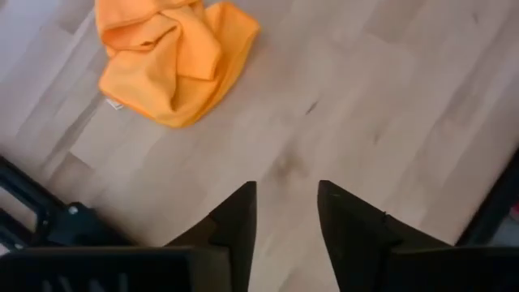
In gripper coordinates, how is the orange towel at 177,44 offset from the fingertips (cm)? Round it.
left by 12, then up by 7, then forward by 26
